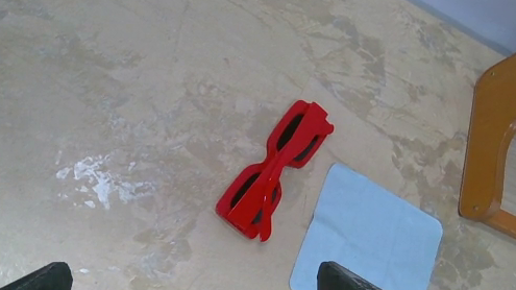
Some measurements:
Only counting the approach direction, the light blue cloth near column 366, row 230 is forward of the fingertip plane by 16.1 cm.
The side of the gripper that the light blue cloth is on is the right.
